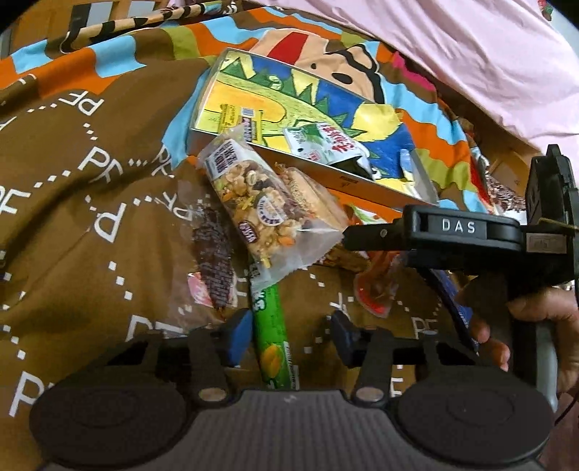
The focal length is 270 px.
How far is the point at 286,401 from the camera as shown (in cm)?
5.7

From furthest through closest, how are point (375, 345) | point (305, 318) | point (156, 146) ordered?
point (156, 146) → point (305, 318) → point (375, 345)

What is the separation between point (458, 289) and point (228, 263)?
25.9cm

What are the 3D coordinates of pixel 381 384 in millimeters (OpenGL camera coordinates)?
(24, -35, -61)

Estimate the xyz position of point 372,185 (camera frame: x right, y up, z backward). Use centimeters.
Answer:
(9.8, 7.8, -30.5)

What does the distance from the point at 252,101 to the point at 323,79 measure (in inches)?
6.45

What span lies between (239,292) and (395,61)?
0.67m

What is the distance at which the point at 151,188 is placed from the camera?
163 millimetres

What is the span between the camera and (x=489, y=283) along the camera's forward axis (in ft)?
0.47

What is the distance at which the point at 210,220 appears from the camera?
184 mm

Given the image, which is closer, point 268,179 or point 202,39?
point 268,179

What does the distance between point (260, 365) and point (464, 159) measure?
1.986ft

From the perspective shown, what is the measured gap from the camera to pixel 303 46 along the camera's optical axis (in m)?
0.42

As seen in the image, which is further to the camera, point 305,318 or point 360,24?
point 360,24

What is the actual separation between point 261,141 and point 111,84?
175mm

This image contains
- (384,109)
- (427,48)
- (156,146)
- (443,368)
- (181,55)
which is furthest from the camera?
(427,48)

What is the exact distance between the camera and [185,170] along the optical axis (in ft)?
0.70

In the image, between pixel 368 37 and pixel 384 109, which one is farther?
pixel 368 37

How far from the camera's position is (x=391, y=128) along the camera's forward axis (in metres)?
0.45

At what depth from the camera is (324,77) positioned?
0.43 meters

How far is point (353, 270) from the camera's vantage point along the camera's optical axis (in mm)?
214

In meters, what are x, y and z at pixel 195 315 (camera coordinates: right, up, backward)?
(-0.050, -0.033, -0.131)

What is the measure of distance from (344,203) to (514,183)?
2.277 feet
